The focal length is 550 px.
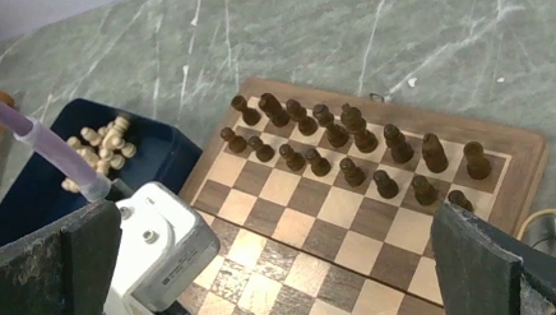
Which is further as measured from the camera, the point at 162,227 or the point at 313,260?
the point at 313,260

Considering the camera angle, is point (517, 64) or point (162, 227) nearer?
point (162, 227)

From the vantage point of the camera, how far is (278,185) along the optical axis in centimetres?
47.6

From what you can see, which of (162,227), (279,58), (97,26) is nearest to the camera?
(162,227)

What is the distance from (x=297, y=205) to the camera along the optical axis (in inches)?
18.02

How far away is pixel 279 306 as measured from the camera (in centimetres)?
42.2

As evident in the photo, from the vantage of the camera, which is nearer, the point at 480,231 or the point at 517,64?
the point at 480,231

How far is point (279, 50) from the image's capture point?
0.59m

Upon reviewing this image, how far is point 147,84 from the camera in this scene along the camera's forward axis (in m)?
0.67

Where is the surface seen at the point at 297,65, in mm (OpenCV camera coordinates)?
(21, -94, 569)

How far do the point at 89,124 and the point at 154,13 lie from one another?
0.18 metres

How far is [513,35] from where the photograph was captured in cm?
47.3

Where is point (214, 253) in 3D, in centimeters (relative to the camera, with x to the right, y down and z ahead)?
(-2.7, 4.2, 24.4)

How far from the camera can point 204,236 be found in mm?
234

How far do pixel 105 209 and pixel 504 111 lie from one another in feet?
1.25

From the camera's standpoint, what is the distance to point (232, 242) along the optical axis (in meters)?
0.47

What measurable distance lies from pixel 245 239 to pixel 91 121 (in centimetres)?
27.4

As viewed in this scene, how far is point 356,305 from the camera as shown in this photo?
1.298 ft

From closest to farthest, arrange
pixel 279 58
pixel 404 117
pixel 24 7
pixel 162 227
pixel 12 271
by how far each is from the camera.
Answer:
pixel 12 271
pixel 162 227
pixel 404 117
pixel 279 58
pixel 24 7

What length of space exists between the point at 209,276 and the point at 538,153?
0.27 meters

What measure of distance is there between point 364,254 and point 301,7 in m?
0.31

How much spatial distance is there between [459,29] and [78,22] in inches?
21.72

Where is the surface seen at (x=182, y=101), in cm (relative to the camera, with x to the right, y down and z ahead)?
(-10.6, -6.3, 62.1)
